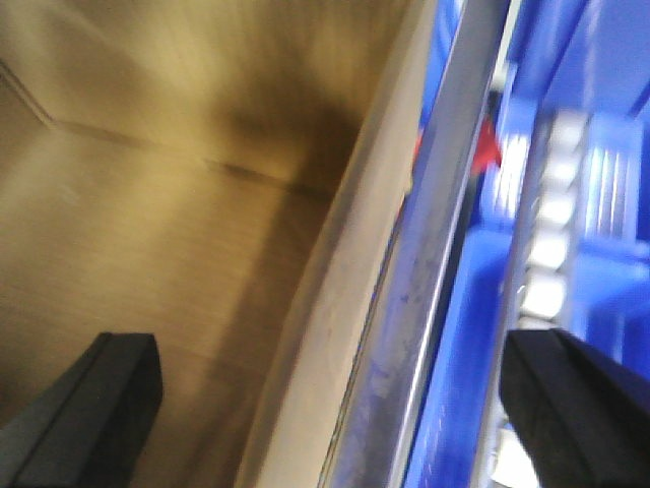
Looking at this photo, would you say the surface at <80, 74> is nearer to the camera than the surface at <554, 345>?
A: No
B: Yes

A

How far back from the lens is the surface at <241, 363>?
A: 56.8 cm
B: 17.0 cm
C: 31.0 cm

C

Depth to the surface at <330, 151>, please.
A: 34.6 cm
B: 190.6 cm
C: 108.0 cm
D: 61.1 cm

A

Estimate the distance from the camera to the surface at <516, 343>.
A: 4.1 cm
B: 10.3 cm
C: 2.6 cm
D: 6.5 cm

B

